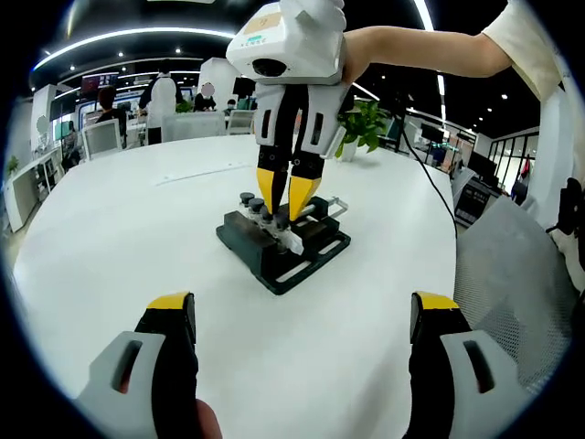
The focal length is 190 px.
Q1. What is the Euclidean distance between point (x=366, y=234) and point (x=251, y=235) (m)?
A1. 0.209 metres

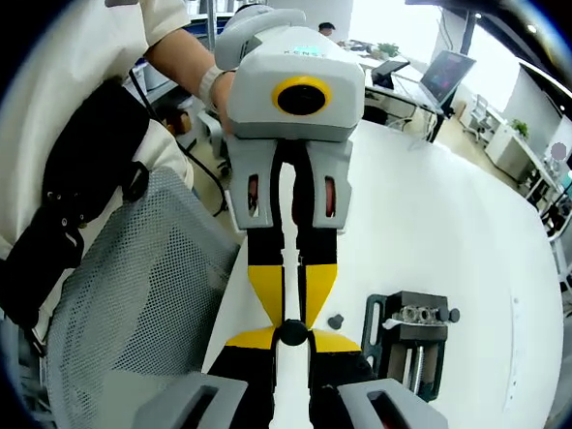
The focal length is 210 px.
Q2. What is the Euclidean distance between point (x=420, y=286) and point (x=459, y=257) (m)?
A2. 0.127 metres

